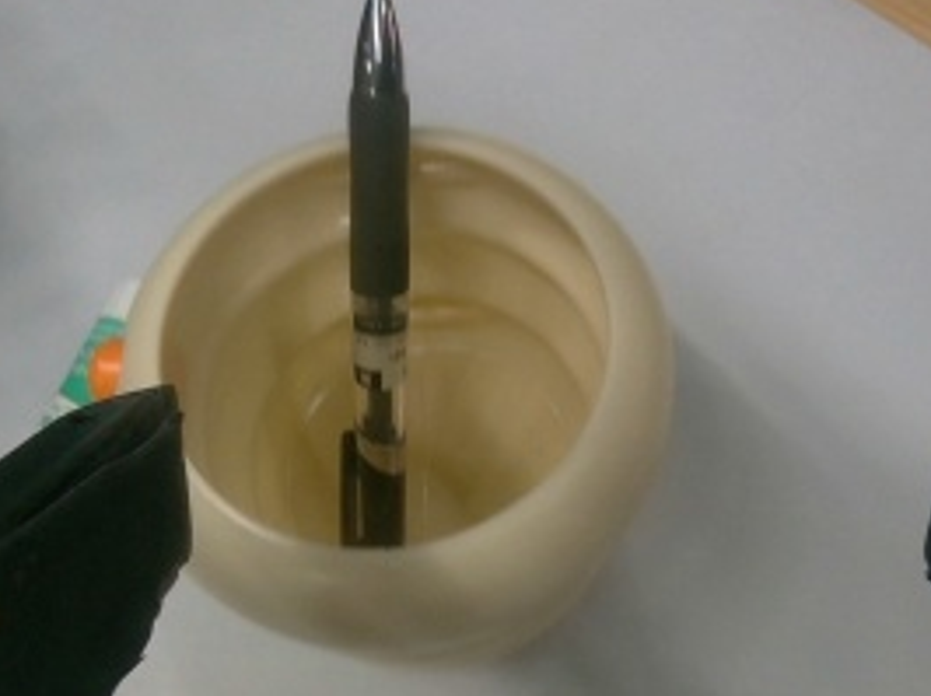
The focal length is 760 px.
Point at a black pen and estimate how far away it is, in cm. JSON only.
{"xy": [372, 445], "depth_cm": 16.5}
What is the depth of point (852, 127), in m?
0.27
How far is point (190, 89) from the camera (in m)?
0.29
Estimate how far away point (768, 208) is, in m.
0.25
